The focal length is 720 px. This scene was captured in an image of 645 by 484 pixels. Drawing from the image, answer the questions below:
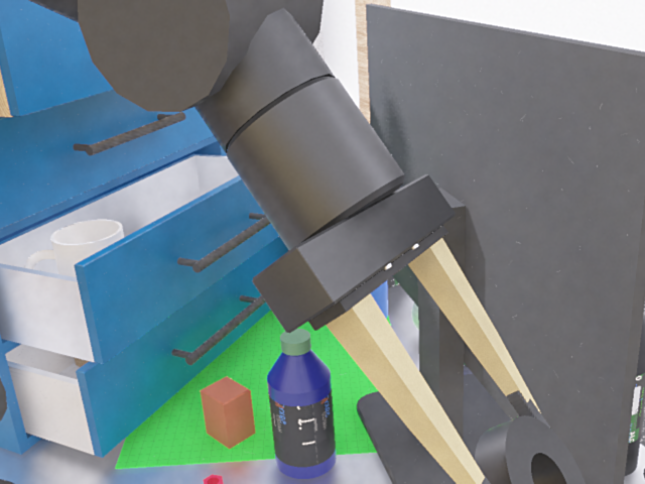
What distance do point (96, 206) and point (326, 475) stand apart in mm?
441

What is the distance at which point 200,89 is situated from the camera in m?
0.35

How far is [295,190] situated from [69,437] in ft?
1.84

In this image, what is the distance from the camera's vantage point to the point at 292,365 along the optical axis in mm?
704

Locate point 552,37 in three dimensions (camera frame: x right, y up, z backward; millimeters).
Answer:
(149, 132, -471)

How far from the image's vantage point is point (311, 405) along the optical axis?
707 millimetres

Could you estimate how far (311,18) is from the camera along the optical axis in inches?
15.77

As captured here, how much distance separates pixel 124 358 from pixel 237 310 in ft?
0.73

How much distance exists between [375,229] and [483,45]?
27.3cm

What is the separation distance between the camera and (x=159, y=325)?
82.6cm

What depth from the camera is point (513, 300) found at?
581 mm

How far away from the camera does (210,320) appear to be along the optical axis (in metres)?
0.92

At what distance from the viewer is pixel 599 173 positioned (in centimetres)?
44.2

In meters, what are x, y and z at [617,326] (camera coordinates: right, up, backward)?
(0.180, -0.052, -0.447)

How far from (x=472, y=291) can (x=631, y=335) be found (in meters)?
0.11

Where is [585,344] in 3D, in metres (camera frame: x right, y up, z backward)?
(0.175, -0.068, -0.486)

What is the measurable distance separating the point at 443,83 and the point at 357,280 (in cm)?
37.5

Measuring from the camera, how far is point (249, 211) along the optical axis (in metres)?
0.92

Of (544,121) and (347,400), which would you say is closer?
(544,121)
